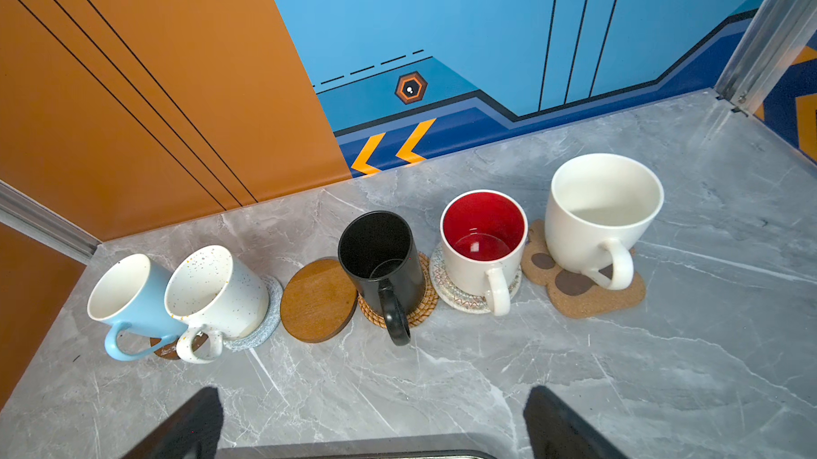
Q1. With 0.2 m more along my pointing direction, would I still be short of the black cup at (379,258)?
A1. Yes.

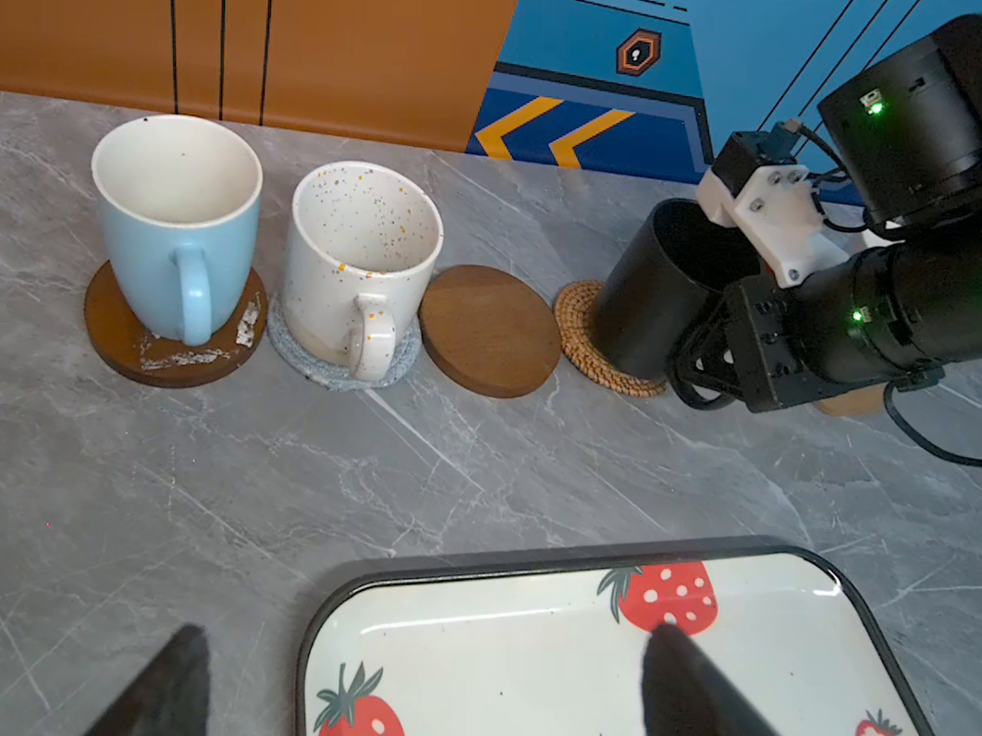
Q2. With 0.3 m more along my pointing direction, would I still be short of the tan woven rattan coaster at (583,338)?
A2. Yes.

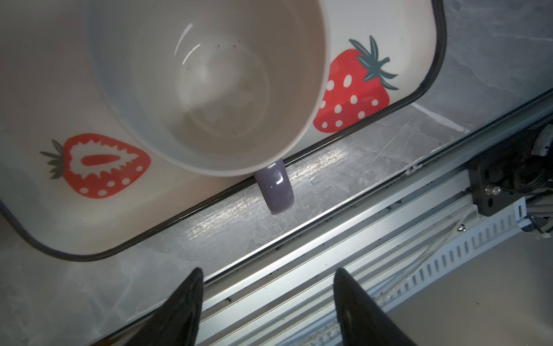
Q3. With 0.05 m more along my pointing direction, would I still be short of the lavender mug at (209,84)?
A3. Yes.

